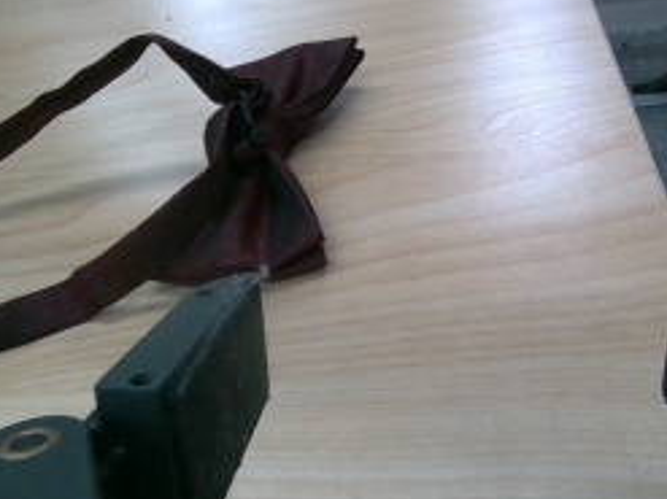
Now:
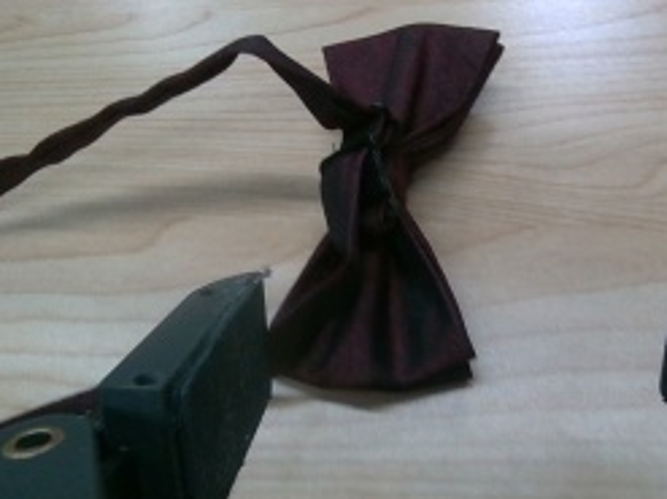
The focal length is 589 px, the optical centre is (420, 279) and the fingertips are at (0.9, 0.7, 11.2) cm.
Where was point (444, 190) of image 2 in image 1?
[319, 154]
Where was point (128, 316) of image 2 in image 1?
[47, 268]
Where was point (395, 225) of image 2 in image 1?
[262, 153]
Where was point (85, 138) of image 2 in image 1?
[25, 132]
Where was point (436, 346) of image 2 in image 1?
[292, 237]
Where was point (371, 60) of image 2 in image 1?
[261, 70]
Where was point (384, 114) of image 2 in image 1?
[258, 86]
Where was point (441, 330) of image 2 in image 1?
[297, 225]
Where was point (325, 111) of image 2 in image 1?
[210, 86]
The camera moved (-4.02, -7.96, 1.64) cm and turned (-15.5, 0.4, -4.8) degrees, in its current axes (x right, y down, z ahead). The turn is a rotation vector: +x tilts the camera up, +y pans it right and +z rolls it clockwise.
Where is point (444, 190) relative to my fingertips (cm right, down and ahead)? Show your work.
Same point in image 1: (319, 154)
Lens distortion: small
Corrected for the turn = (319, 154) rotated by (15.5, -0.4, 4.8) degrees = (323, -37)
Parallax in y = -37 - 190 = -227 px
Pixels from centre = -37 - 279 = -316 px
Depth = (focal length * move down - pixels from centre * move ahead) / parallax = (589 * (-7.96) - (-316) * 1.64) / (-227) = (-4688.44 - (-518.24)) / (-227) = -4170.2 / (-227) = 18.4 cm
Right of the camera = (x - centre x) * depth / focal length = (444 - 420) * 18.4 / 589 = 0.7 cm
Down from the camera = (y - centre y) * depth / focal length = (190 - 279) * 18.4 / 589 = -2.8 cm
Offset = (right, down, depth) - fingertips = (0.7, -2.8, 18.4) - (0.9, 0.7, 11.2) = (-0.2, -3.5, 7.2) cm
Between the fingers? no
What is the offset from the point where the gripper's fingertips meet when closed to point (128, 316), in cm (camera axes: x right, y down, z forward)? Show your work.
Same point in image 1: (47, 268)
Lens distortion: small
Corrected for the turn = (47, 268) rotated by (15.5, -0.4, 4.8) degrees = (31, 69)
Parallax in y = 69 - 316 = -247 px
Pixels from centre = 69 - 279 = -210 px
Depth = (focal length * move down - pixels from centre * move ahead) / parallax = (589 * (-7.96) - (-210) * 1.64) / (-247) = (-4688.44 - (-344.4)) / (-247) = -4344.04 / (-247) = 17.6 cm
Right of the camera = (x - centre x) * depth / focal length = (128 - 420) * 17.6 / 589 = -8.7 cm
Down from the camera = (y - centre y) * depth / focal length = (316 - 279) * 17.6 / 589 = 1.1 cm
Offset = (right, down, depth) - fingertips = (-8.7, 1.1, 17.6) - (0.9, 0.7, 11.2) = (-9.6, 0.4, 6.4) cm
Between the fingers? no
